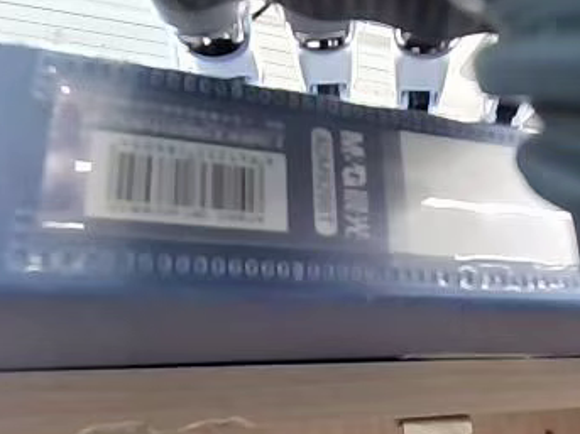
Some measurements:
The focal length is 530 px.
Query: If I'm looking through this camera, how far away is point (x=565, y=306)?
Result: 106mm
Query: If I'm looking through this camera, how far away is point (x=4, y=328)?
Result: 87mm
Query: If I'm looking through this camera, how far away is point (x=487, y=193)?
Result: 113mm
Query: If I'm looking through this camera, how far away is point (x=159, y=235)?
Result: 89mm
Query: If I'm looking through this camera, how far away is point (x=376, y=367)?
Result: 112mm
